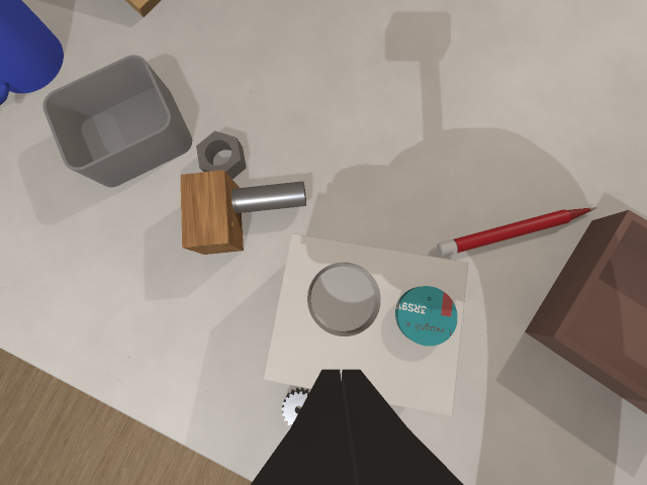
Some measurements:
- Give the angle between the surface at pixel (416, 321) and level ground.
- 0 degrees.
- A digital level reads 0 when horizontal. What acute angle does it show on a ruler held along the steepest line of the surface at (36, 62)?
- 86 degrees.
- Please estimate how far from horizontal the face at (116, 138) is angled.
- 0 degrees.
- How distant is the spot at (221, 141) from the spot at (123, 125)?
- 0.110 meters.
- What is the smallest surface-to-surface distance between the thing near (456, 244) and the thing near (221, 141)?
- 0.194 meters.
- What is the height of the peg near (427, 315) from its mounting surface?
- 0.010 meters.
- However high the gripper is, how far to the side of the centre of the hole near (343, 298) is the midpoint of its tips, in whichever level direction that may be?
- 0.028 meters.
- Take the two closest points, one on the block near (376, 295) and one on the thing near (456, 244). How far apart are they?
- 0.013 meters.
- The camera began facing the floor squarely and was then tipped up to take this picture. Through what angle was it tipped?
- 10 degrees.
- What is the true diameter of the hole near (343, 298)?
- 0.050 meters.
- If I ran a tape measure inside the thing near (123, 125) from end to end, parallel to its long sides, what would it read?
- 0.094 meters.
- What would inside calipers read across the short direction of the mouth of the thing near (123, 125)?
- 0.077 meters.
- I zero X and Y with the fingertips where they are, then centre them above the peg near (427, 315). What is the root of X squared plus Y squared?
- 0.060 meters.
